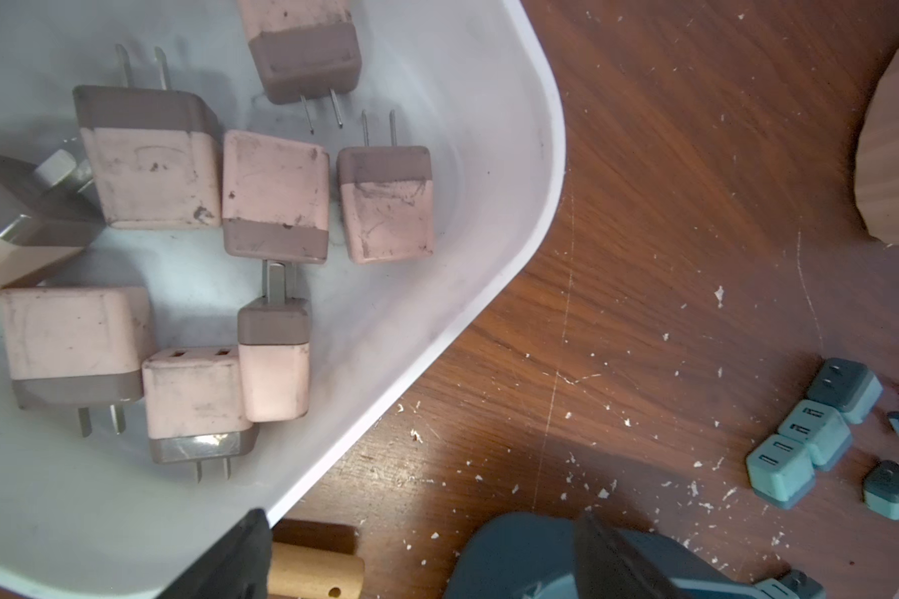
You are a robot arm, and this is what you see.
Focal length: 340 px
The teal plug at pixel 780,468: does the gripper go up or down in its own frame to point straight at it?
Move the gripper down.
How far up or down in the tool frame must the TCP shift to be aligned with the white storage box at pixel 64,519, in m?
Move 0.033 metres down.
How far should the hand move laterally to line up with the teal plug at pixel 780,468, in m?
It's 0.307 metres right.
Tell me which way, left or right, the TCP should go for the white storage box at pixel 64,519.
Left for the white storage box at pixel 64,519.
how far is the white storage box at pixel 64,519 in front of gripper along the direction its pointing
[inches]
Still 0.7 inches.
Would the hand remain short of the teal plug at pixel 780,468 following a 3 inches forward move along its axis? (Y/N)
Y.
